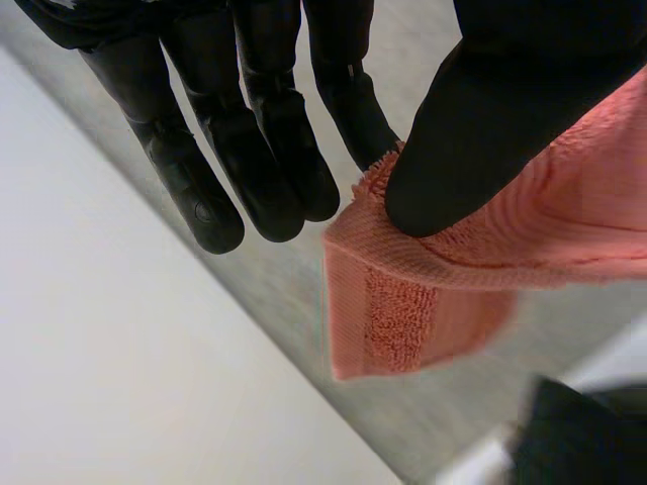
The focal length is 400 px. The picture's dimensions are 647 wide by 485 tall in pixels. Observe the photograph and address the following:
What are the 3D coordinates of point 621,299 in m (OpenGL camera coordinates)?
(0.465, -0.084, -0.616)

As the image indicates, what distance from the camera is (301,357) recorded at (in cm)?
69.5

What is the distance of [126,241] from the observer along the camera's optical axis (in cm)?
67.5

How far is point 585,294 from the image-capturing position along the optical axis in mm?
619

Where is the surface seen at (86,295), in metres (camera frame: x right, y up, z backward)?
(-0.389, -0.081, -0.643)

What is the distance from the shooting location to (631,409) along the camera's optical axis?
1.221 feet

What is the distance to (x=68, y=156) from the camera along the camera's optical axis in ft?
2.236

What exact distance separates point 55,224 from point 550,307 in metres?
0.820

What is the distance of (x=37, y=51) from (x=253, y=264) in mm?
555

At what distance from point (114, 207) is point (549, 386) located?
0.686m

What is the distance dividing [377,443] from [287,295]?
12.76 inches

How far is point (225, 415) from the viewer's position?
65.8 centimetres

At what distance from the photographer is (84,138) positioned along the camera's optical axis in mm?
692

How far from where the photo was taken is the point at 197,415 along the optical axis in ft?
2.125

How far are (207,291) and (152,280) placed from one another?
0.094 meters

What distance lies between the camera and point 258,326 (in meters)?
0.694

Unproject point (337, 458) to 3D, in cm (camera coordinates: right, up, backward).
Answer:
(2.2, -37.1, -68.8)

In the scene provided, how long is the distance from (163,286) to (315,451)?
0.386 meters
